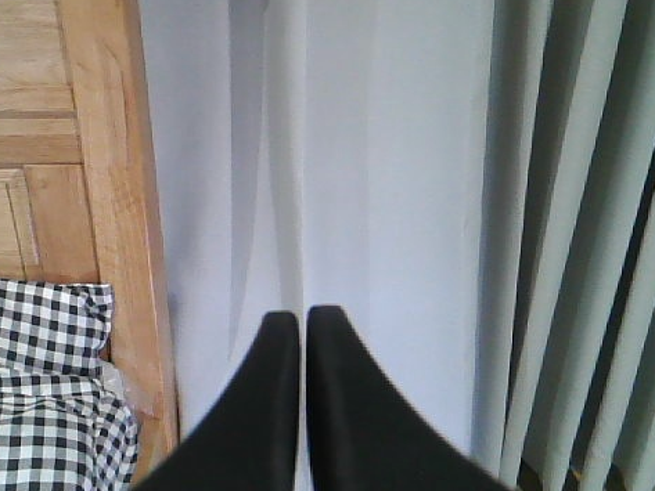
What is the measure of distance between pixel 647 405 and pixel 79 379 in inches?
35.89

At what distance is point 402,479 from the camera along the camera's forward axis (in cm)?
7.2

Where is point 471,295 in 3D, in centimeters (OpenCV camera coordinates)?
(18.5, 6.3, 90.1)

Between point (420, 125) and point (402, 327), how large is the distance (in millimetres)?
271

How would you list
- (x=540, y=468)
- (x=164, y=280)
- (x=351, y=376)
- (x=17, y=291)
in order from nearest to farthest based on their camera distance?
1. (x=351, y=376)
2. (x=17, y=291)
3. (x=164, y=280)
4. (x=540, y=468)

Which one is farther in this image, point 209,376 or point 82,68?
point 209,376

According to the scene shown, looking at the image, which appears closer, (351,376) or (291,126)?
(351,376)

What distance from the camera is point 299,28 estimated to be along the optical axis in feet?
2.356

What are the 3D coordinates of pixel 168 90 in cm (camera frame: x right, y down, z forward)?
(-19.0, -18.5, 80.0)

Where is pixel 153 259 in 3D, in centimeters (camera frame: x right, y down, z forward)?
(-19.7, 1.6, 77.3)

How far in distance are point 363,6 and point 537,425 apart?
0.815 metres

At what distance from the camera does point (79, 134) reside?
0.696 meters

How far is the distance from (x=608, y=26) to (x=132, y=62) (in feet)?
1.923

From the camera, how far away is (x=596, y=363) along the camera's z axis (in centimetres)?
113.6

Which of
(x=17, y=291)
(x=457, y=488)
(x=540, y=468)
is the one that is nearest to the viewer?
(x=457, y=488)

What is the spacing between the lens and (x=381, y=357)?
0.934 metres

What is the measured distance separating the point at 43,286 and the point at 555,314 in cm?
76.3

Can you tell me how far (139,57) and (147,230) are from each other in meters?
0.187

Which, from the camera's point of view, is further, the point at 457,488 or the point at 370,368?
the point at 370,368

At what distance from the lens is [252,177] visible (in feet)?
2.811

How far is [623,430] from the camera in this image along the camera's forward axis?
125.8 cm

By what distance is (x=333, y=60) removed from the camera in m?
0.763

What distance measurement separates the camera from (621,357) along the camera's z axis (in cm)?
109.2
